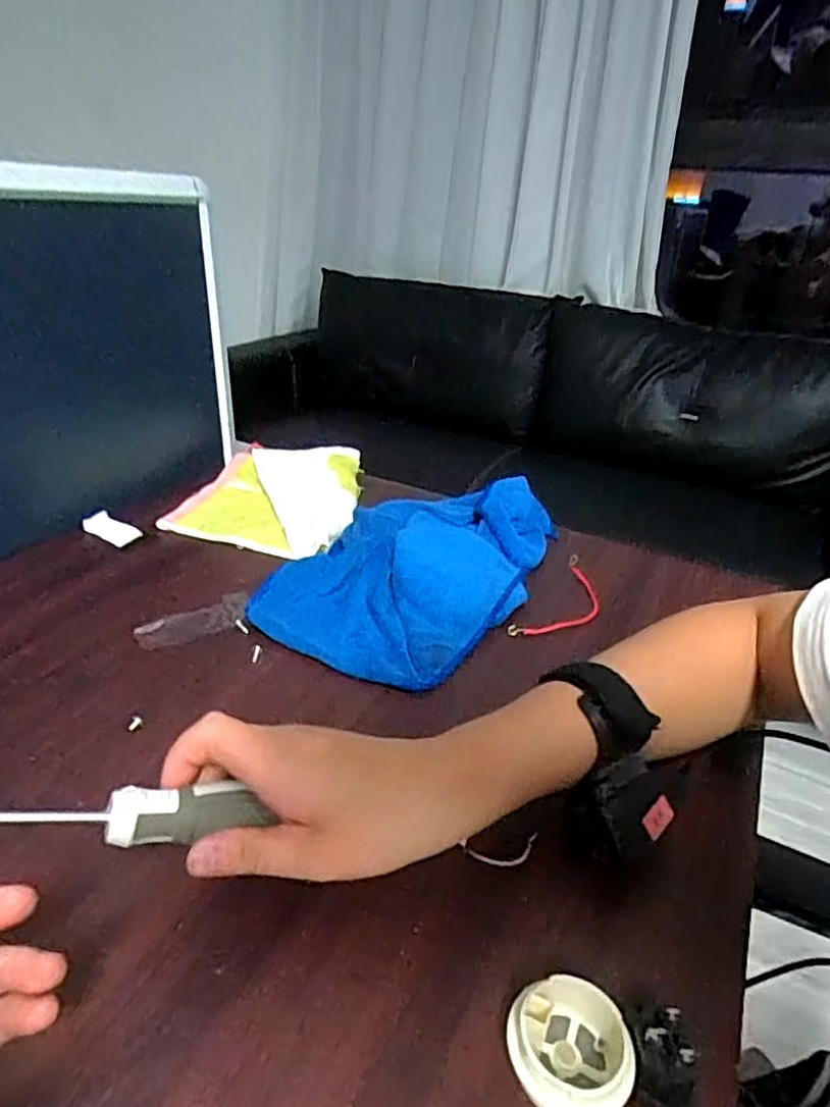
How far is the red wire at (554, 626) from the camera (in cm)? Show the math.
Endpoints: (578, 560), (509, 636)
Physical size ≈ 8.4 cm
Size in pixels = √((578 - 509)² + (636 - 560)²) = 103 px
Focal length ≈ 660 px
Depth = focal length · physical size / size in pixels = 660 · 8.4 / 103 = 53.8 cm
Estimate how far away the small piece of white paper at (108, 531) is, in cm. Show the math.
Endpoints: (85, 517), (134, 542)
Physical size ≈ 5.0 cm
Size in pixels = √((134 - 85)² + (542 - 517)²) = 55 px
Depth = focal length · physical size / size in pixels = 660 · 5.0 / 55 = 60.0 cm
